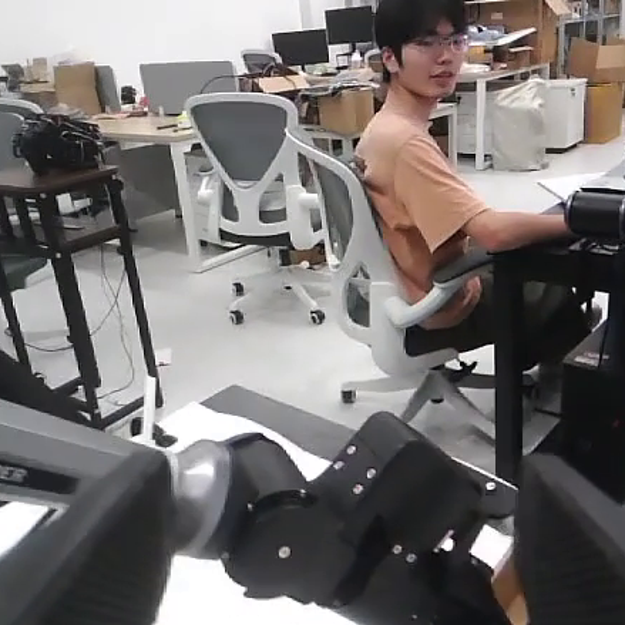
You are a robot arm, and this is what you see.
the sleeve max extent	0.7 feet
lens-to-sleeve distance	5.1 feet
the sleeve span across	0.5 feet
